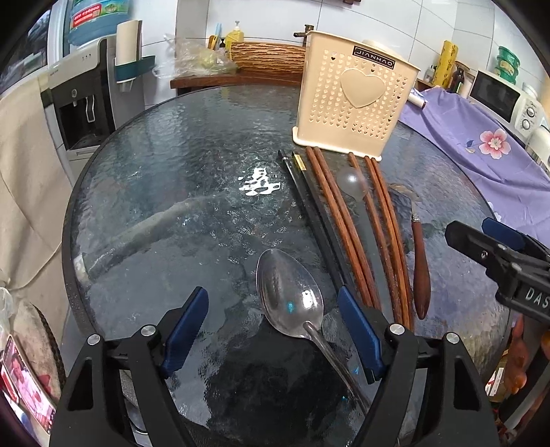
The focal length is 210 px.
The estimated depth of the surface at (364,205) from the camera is 19.2 centimeters.
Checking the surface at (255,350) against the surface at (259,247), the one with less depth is the surface at (255,350).
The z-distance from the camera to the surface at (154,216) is 16.1 centimeters.
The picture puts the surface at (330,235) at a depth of 16.5 centimeters.
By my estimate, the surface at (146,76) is 58.4 centimeters from the camera.
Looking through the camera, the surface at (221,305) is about 12.3 centimeters away.
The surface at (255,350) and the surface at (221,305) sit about 3.6 centimeters from each other.
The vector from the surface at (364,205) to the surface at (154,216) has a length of 19.4 centimeters.
